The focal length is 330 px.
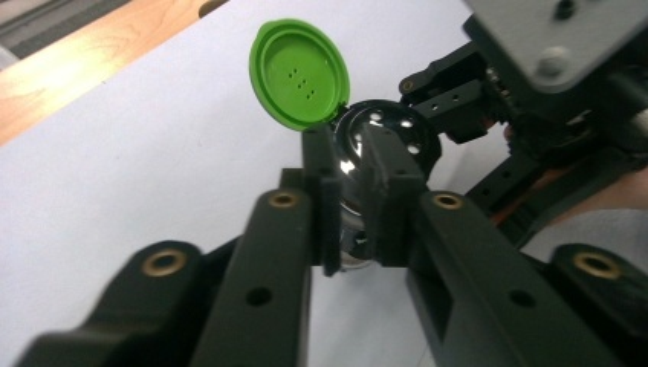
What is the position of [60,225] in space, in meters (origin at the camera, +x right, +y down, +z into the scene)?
(-0.161, 0.026, 0.201)

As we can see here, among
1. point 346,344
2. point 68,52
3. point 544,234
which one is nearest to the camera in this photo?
point 346,344

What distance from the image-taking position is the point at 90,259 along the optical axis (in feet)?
0.63

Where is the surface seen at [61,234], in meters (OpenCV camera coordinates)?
(-0.158, 0.031, 0.199)

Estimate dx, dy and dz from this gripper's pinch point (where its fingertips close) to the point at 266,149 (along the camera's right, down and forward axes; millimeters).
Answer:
(-46, -20, 132)

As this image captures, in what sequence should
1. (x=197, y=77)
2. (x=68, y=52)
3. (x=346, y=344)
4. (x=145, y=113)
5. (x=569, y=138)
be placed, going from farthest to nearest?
(x=68, y=52) → (x=197, y=77) → (x=145, y=113) → (x=346, y=344) → (x=569, y=138)

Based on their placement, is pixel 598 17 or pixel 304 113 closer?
pixel 598 17

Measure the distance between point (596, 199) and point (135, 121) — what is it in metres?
0.28

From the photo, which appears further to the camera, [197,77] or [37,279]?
[197,77]

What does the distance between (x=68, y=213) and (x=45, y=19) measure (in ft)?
4.45

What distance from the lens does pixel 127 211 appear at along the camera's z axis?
20.9 cm

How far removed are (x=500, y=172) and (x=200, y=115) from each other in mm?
207

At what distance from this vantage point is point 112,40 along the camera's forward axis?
30.9 cm

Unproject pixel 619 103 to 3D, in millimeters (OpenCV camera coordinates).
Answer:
(78, -21, 87)

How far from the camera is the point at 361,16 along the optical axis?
324 mm

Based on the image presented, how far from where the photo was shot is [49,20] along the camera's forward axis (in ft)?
3.71

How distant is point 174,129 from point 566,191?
0.24 m

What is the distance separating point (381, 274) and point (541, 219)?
0.10 meters

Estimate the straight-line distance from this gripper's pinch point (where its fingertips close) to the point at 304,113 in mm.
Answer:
30

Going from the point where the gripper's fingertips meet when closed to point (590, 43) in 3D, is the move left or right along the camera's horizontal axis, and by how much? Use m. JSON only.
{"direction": "right", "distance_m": 0.056}

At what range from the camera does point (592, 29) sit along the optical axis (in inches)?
2.98

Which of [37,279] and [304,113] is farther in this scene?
[37,279]

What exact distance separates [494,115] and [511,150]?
23 millimetres

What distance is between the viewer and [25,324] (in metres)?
0.17

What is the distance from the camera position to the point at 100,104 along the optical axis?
0.25m

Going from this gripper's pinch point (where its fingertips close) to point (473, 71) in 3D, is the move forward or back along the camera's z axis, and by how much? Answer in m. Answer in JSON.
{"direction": "forward", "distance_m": 0.042}

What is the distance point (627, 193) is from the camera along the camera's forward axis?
0.14m
